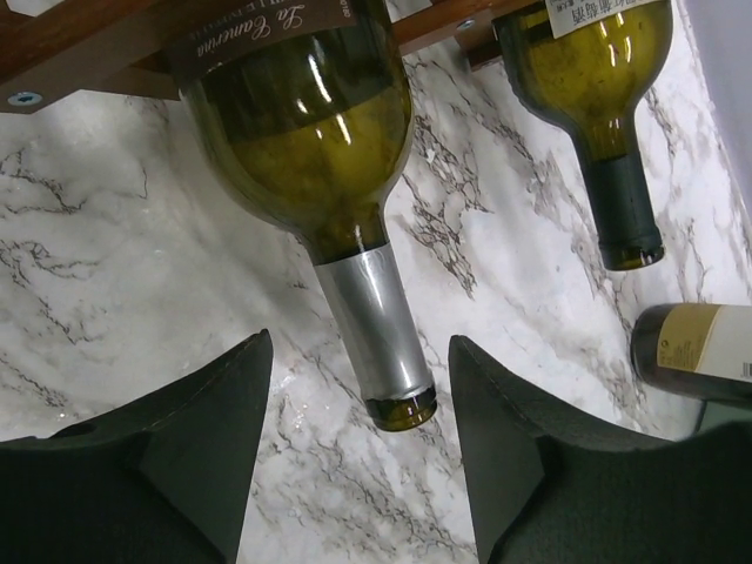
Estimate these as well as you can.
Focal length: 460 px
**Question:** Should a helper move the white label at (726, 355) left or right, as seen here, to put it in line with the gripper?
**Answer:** Left

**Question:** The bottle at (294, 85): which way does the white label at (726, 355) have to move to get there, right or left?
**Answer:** Left

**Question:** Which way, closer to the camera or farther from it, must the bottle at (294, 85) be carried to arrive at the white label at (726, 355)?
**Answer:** Farther

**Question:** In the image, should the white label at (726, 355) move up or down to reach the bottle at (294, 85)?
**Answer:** Up

